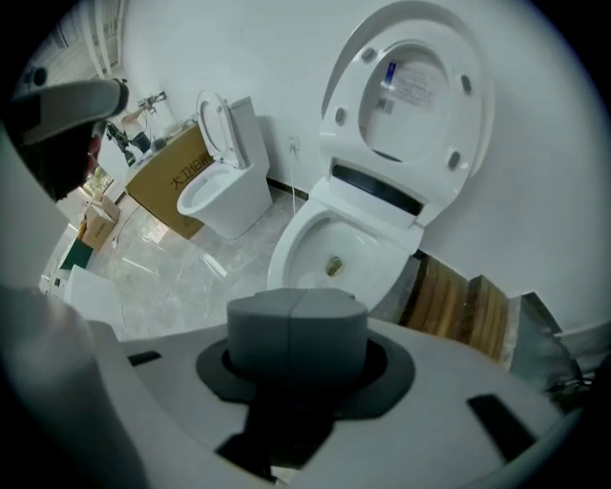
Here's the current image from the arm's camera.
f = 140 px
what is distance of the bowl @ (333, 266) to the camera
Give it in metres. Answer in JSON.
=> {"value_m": 0.663}
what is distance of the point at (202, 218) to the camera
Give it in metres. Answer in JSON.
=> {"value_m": 0.682}
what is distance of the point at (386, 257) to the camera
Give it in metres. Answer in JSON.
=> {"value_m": 0.413}
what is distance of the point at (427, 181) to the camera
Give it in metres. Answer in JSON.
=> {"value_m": 0.261}
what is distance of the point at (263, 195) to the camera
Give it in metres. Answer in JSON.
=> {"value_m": 0.905}
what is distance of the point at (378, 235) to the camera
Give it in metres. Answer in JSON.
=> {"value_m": 0.433}
